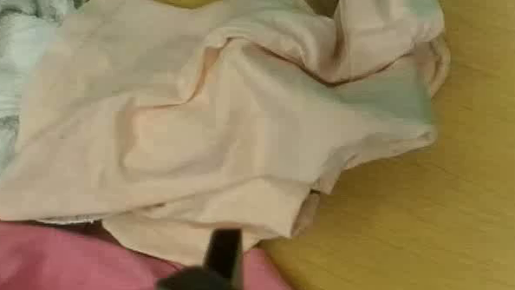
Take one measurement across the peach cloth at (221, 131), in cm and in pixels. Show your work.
Actual size ≈ 16.5 cm
Edge pixels: (167, 4), (268, 239)
Apparent size = sqrt((268 - 167)^2 + (239 - 4)^2) = 256 px
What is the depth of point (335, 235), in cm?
42.9
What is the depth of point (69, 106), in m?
0.403
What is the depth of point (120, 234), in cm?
43.1
